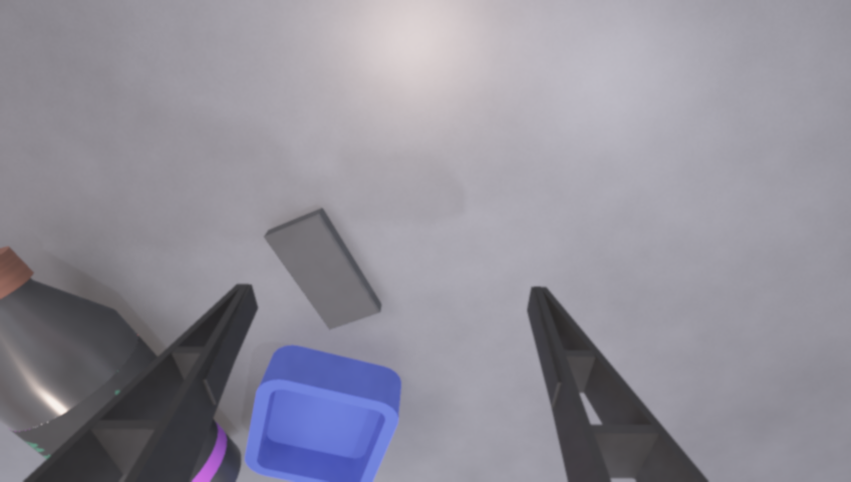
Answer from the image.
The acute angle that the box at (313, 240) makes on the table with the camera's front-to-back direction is 26°.
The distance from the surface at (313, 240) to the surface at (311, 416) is 111 mm.
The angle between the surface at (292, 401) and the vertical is 90°.
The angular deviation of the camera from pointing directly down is 30°.
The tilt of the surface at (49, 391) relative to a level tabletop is 35°.
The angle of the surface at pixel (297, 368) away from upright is 0°.
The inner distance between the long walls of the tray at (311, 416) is 56 mm.
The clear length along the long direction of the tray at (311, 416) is 64 mm.
